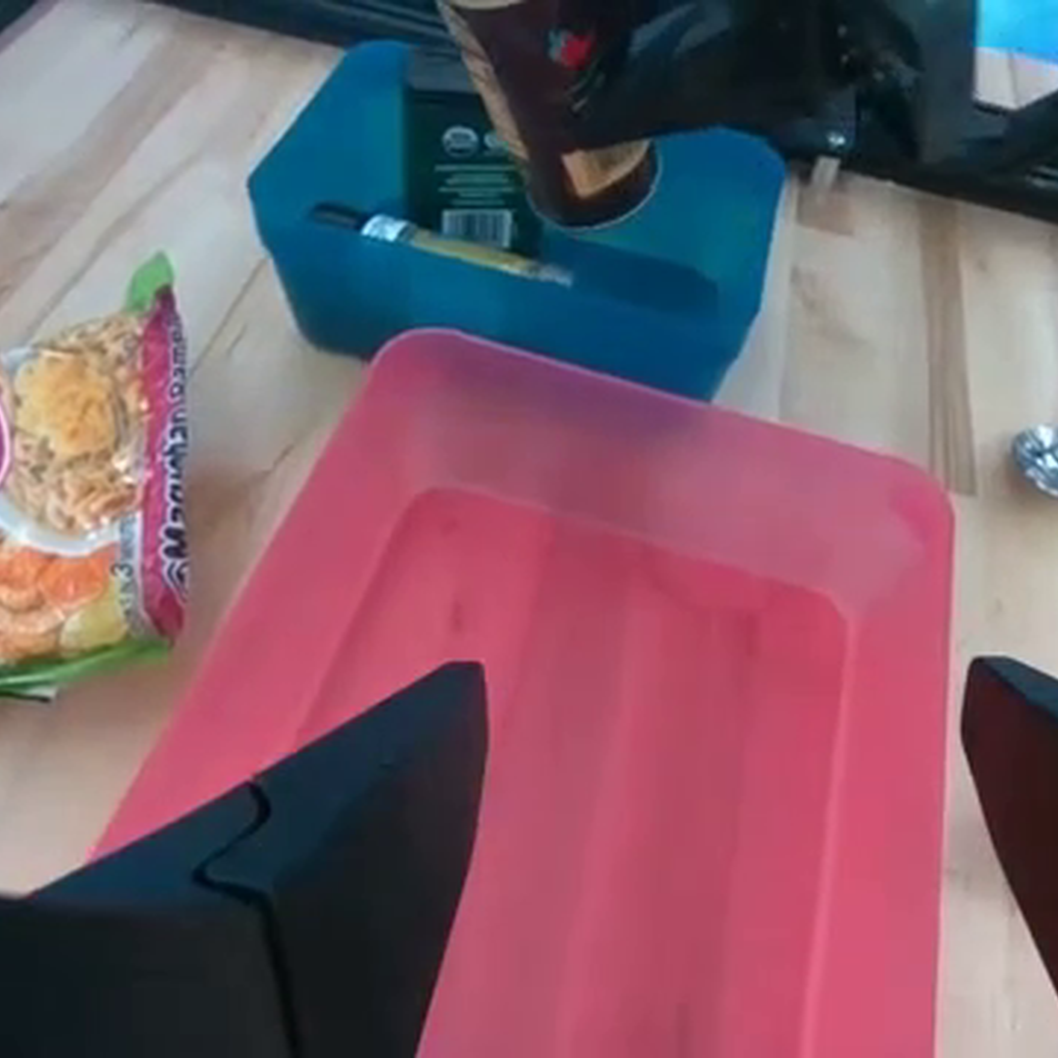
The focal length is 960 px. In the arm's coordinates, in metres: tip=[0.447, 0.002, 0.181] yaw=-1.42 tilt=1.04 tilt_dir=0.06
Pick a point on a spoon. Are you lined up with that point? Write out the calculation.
Spoon: at (1056, 465)
Spot straight below the gripper: (589, 1047)
Error right in the image ~ 0.184 m
Error up in the image ~ 0.222 m
Image right, in the arm's axes = (cos(yaw), sin(yaw)) = (cos(-1.42), sin(-1.42)) = (0.150, -0.989)
Image up, in the arm's axes = (-sin(yaw), cos(yaw)) = (0.989, 0.150)
Move = error right * image right + error up * image up = 0.184 * (0.150, -0.989) + 0.222 * (0.989, 0.150) = (0.247, -0.149) m
Goal = tip + move = (0.447, 0.002) + (0.247, -0.149) = (0.694, -0.147) m
Distance to move = sqrt(0.247**2 + (-0.149)**2) = 0.288 m
Lined up (within 0.02 m)? 0.288 >= 0.02, so no
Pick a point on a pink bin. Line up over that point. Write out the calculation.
Pink bin: at (562, 527)
Spot straight below the gripper: (589, 1047)
Error right in the image ~ -0.019 m
Error up in the image ~ 0.171 m
Image right, in the arm's axes = (cos(yaw), sin(yaw)) = (cos(-1.42), sin(-1.42)) = (0.150, -0.989)
Image up, in the arm's axes = (-sin(yaw), cos(yaw)) = (0.989, 0.150)
Move = error right * image right + error up * image up = -0.019 * (0.150, -0.989) + 0.171 * (0.989, 0.150) = (0.166, 0.044) m
Goal = tip + move = (0.447, 0.002) + (0.166, 0.044) = (0.613, 0.046) m
Distance to move = sqrt(0.166**2 + 0.044**2) = 0.172 m
Lined up to begin with (within 0.02 m)? 0.172 >= 0.02, so no
